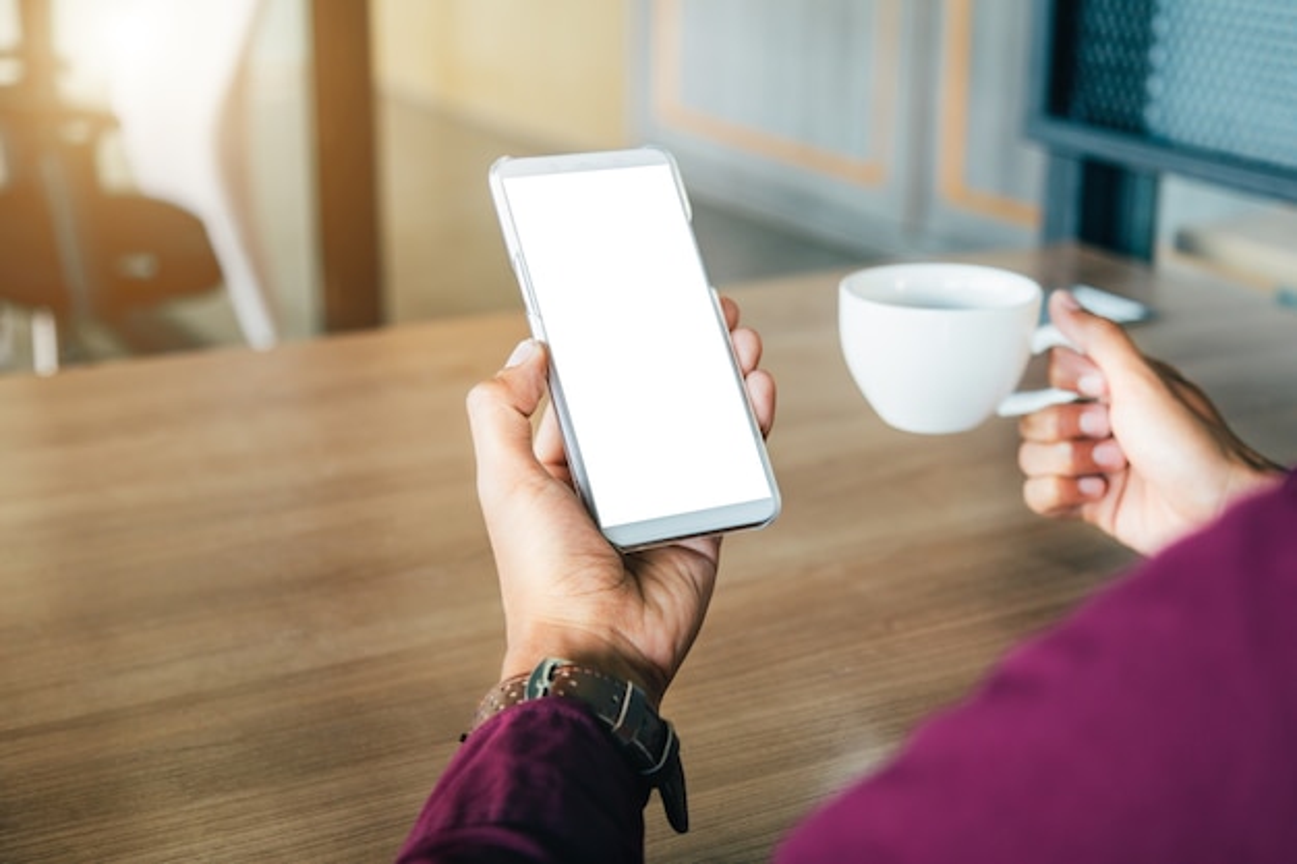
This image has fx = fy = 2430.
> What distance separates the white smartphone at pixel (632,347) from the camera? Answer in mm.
roughly 967 mm
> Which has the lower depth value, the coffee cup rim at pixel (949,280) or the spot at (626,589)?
the spot at (626,589)
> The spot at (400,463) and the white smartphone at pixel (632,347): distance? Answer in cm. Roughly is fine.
roughly 25 cm
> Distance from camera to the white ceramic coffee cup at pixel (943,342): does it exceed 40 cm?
yes
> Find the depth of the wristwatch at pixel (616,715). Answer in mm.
roughly 814 mm
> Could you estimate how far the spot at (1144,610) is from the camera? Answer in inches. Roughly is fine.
roughly 23 in
